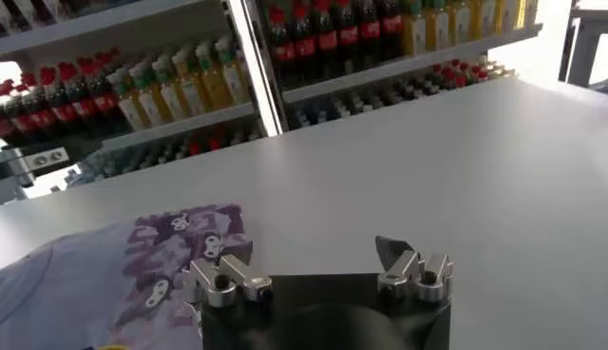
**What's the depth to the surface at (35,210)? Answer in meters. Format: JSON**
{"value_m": 0.528}

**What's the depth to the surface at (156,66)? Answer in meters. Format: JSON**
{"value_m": 0.994}

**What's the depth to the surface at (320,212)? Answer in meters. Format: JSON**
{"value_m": 0.344}

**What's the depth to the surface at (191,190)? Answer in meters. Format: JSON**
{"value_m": 0.462}

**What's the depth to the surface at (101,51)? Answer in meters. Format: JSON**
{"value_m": 1.236}

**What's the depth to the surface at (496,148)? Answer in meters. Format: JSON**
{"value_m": 0.372}

